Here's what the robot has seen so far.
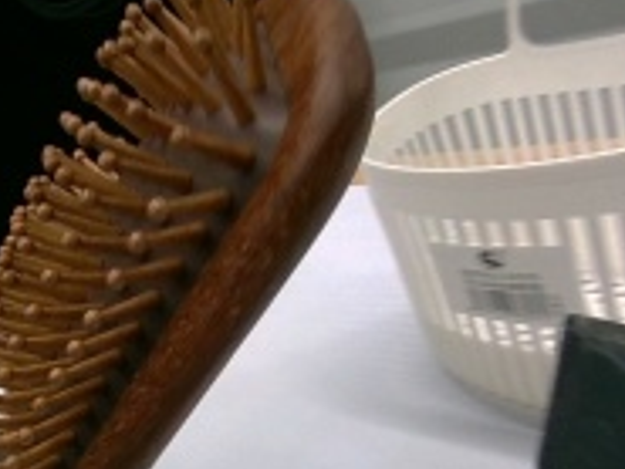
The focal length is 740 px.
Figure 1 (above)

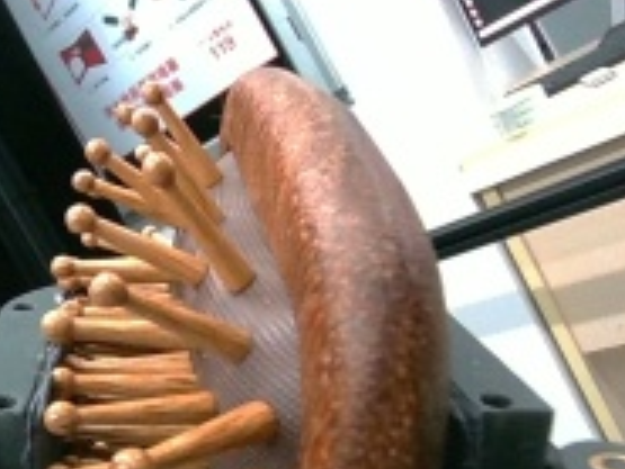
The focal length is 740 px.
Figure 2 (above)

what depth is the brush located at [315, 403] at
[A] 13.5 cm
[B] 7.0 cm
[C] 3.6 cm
B

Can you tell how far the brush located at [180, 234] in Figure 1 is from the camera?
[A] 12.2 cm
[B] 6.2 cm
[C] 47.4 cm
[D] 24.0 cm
A

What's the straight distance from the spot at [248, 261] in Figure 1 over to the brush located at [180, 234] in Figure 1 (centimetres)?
1.5 cm

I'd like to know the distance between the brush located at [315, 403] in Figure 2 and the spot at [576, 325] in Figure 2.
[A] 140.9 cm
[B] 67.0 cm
A

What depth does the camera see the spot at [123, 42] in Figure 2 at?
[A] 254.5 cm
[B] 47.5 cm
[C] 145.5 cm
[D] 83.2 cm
C

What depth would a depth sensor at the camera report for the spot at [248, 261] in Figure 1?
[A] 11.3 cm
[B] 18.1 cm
A

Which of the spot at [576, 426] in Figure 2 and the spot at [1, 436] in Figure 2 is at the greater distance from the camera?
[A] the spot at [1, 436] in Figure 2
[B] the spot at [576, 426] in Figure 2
B

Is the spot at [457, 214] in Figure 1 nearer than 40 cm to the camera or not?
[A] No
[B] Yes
B

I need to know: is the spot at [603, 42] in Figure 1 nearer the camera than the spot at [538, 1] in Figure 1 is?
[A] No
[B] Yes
B

